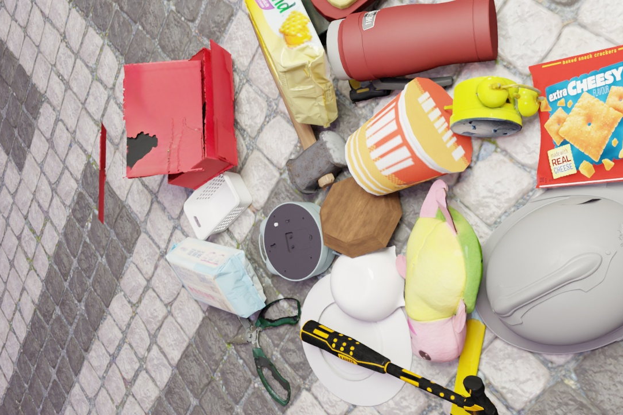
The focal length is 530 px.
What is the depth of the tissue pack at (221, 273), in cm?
90.9
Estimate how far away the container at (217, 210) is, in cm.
92.9
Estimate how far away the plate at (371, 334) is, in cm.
80.5
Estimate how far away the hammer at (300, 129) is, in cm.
82.7
